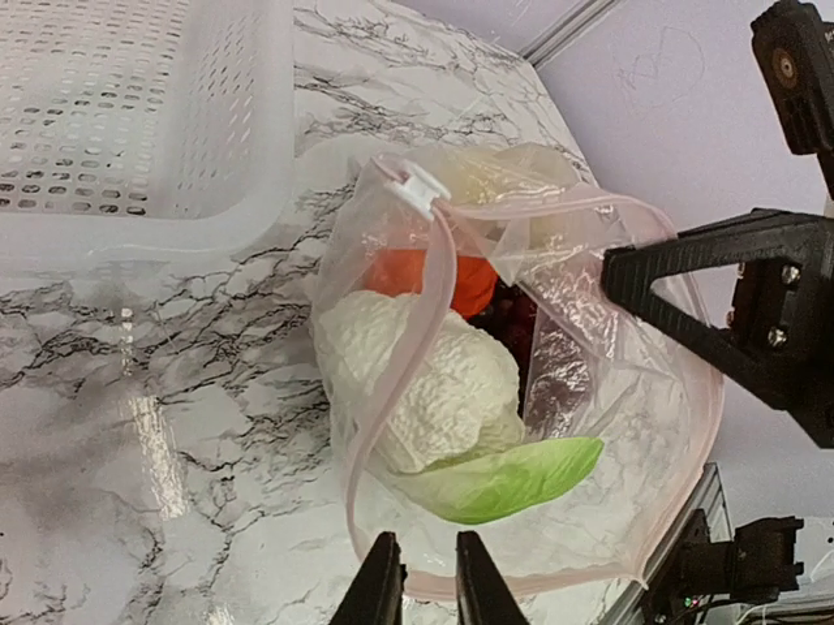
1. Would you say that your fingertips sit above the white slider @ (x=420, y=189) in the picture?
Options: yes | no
no
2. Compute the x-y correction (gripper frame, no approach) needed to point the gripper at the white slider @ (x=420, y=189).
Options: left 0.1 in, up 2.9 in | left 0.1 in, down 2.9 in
left 0.1 in, up 2.9 in
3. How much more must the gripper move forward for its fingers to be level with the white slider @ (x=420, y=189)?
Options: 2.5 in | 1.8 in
1.8 in
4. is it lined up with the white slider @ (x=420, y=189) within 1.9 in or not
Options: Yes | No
No
